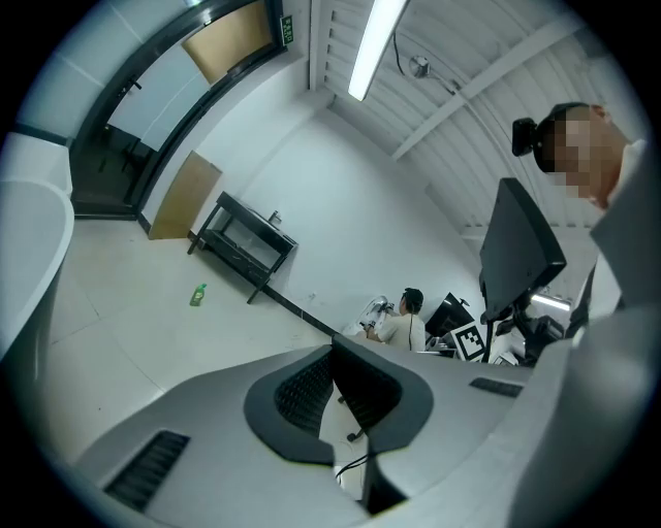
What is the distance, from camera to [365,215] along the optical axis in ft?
6.664

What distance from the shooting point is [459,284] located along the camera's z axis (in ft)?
7.935

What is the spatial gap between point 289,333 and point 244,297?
667mm

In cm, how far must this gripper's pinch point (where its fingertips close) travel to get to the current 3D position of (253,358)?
131.9

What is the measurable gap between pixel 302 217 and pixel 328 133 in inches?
49.53

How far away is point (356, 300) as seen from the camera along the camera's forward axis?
87.35 inches

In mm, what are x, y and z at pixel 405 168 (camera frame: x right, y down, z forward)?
(1069, -1398, 1979)

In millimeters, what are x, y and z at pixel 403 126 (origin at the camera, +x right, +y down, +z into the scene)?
(890, -1734, 1497)

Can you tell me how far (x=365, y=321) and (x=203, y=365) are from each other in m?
1.883

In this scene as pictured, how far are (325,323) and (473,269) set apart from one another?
2933mm

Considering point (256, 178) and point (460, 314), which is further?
point (460, 314)

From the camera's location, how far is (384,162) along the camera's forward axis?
193.7 cm

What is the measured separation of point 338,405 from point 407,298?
1169mm

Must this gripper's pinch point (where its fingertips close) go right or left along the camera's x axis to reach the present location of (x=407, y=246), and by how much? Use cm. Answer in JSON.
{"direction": "right", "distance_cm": 109.3}

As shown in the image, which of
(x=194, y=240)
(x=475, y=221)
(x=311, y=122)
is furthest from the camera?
(x=475, y=221)

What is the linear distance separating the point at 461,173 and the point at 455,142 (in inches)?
17.66

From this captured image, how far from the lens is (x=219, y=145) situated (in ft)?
3.921

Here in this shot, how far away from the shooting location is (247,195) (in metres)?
1.818

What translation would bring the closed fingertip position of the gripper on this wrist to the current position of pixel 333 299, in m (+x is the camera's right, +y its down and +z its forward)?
(-0.004, 0.466, 2.068)

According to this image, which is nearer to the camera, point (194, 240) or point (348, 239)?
point (194, 240)

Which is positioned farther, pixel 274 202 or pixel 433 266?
pixel 433 266

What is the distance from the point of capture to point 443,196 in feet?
6.812

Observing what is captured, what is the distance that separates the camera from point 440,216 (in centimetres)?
215.8

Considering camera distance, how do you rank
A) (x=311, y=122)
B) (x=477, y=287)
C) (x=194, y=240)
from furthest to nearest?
1. (x=477, y=287)
2. (x=311, y=122)
3. (x=194, y=240)

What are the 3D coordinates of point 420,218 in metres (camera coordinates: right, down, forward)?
(1.324, -0.679, 2.124)

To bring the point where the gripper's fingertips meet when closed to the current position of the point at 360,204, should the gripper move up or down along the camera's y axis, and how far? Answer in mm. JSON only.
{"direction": "up", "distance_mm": 839}

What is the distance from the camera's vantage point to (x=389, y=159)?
193.7cm
